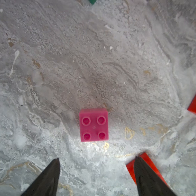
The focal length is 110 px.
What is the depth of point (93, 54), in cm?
12.7
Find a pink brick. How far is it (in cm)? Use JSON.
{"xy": [93, 125], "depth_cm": 11.6}
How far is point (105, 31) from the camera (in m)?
0.124
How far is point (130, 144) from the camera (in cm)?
14.3
